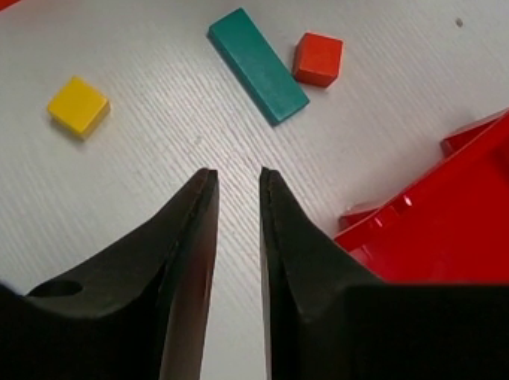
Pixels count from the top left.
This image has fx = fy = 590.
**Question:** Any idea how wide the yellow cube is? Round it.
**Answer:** 1 inch.

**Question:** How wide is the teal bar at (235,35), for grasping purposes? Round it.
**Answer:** 1 inch.

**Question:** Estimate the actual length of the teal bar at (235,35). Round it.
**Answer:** 3 inches.

